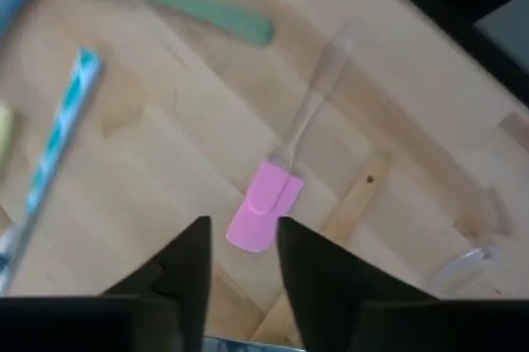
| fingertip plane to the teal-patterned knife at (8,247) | 10cm. |
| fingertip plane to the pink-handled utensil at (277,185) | 11cm. |
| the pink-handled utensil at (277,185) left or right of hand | Right. |
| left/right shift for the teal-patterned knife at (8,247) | Left: 15cm. |
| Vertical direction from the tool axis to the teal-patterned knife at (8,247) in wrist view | Down. |
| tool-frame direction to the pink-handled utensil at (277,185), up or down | Down. |
